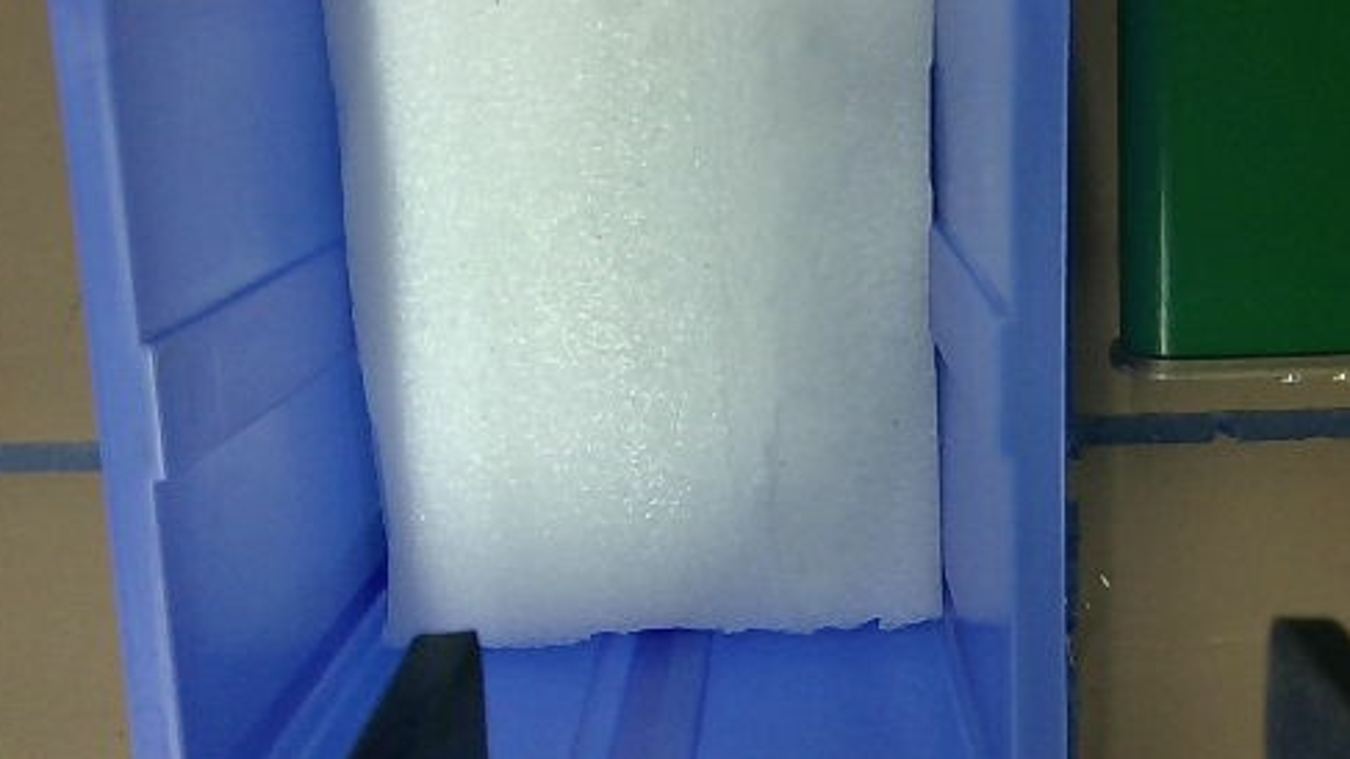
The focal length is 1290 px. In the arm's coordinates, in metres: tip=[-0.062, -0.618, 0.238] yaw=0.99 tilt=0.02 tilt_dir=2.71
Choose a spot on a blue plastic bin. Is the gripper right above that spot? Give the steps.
Blue plastic bin: at (846, 743)
Going straight down, the gripper lands at: (815, 328)
Gap right in the image ≈ 0.004 m
Gap up in the image ≈ -0.101 m
Image right, in the arm's axes = (cos(yaw), sin(yaw)) = (cos(0.99), sin(0.99)) = (0.549, 0.836)
Image up, in the arm's axes = (-sin(yaw), cos(yaw)) = (-0.836, 0.549)
Move = gap right × image right + gap up × image up = 0.004 × (0.549, 0.836) + (-0.101) × (-0.836, 0.549) = (0.087, -0.052) m
New position = tip + move = (-0.062, -0.618) + (0.087, -0.052) = (0.025, -0.670) m
Distance to move = √(0.087² + (-0.052)²) = 0.101 m
Lined up (within 0.02 m)? 0.101 ≥ 0.02, so no
